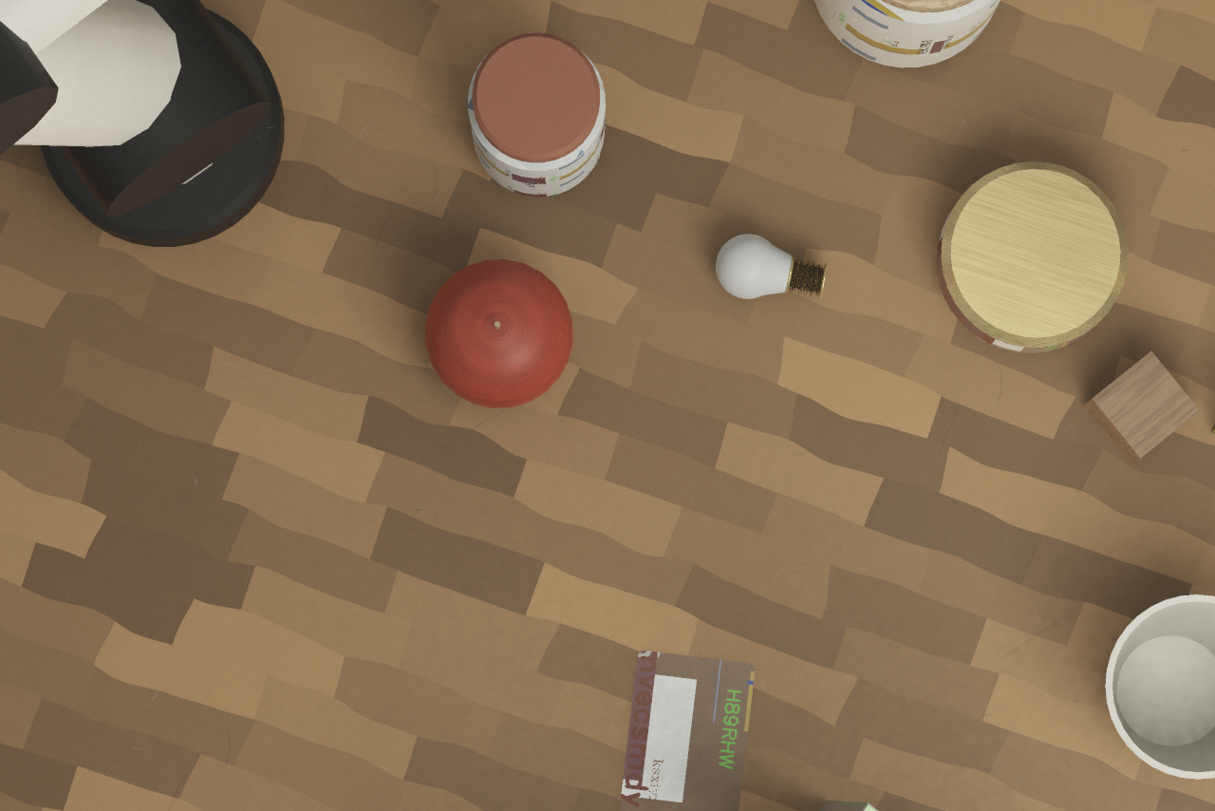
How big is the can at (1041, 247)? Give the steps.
Physical span ≈ 8.7 cm
Endpoints: (964, 325), (1099, 189)
Span in the image = √((1099 - 964)² + (325 - 189)²) = 192 px
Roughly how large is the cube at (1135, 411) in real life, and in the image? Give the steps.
Physical span ≈ 3.9 cm
Endpoints: (1108, 434), (1174, 381)
Span in the image = √((1174 - 1108)² + (434 - 381)²) = 85 px
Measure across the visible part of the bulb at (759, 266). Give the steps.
Physical span ≈ 5.1 cm
Endpoints: (716, 266), (827, 266)
Span in the image = 827 - 716 = 111 px
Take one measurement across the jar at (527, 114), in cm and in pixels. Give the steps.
Physical span ≈ 5.9 cm
Endpoints: (469, 114), (605, 114)
Span in the image = 605 - 469 = 136 px
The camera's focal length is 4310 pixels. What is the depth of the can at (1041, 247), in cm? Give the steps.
Distance from the camera = focal length · physical span / span in the image = 4310 · 8.7 / 192 = 195.3 cm
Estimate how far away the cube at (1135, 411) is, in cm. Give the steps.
Distance from the camera = focal length · physical span / span in the image = 4310 · 3.9 / 85 = 197.8 cm
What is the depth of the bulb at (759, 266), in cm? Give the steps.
Distance from the camera = focal length · physical span / span in the image = 4310 · 5.1 / 111 = 198.0 cm
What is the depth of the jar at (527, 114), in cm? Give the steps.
Distance from the camera = focal length · physical span / span in the image = 4310 · 5.9 / 136 = 187.0 cm
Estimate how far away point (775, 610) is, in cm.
197.5
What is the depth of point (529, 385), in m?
1.94
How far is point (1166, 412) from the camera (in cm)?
194.9
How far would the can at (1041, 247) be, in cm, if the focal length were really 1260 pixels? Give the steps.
Distance from the camera = focal length · physical span / span in the image = 1260 · 8.7 / 192 = 57.1 cm
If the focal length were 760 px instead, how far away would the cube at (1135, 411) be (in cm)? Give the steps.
Distance from the camera = focal length · physical span / span in the image = 760 · 3.9 / 85 = 34.9 cm
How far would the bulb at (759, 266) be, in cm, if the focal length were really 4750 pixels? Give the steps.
Distance from the camera = focal length · physical span / span in the image = 4750 · 5.1 / 111 = 218.2 cm
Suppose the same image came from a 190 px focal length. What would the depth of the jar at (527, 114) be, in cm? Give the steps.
Distance from the camera = focal length · physical span / span in the image = 190 · 5.9 / 136 = 8.2 cm
